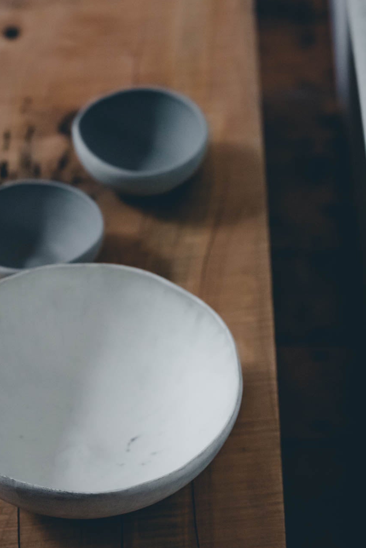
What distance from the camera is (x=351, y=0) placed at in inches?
50.5

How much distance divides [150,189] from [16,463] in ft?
1.37

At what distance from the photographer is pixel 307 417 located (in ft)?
4.37

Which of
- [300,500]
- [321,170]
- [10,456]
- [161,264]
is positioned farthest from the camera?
[321,170]

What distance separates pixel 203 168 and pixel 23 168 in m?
0.26

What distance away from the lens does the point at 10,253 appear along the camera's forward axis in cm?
104

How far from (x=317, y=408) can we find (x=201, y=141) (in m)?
0.53

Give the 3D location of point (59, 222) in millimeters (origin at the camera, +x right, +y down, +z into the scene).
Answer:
(-167, -70, 1056)

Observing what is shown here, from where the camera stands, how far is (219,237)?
1.05 m

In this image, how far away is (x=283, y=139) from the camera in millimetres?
1821

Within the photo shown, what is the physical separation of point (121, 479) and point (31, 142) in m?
0.56

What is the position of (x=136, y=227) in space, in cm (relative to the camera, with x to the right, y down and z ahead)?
(-6, -6, 106)

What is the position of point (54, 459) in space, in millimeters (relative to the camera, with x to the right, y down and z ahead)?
(-139, 201, 837)

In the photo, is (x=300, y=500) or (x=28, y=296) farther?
(x=300, y=500)

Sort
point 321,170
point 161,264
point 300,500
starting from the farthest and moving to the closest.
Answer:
point 321,170 → point 300,500 → point 161,264

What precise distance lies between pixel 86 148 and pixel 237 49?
39 centimetres

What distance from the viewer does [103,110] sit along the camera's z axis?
1.16 m

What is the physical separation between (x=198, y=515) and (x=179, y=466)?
0.18 feet

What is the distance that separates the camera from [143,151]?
46.2 inches

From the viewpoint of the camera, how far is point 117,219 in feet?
3.51

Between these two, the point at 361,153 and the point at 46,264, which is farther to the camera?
the point at 361,153

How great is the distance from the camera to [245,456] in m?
0.83

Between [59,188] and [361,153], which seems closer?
[59,188]
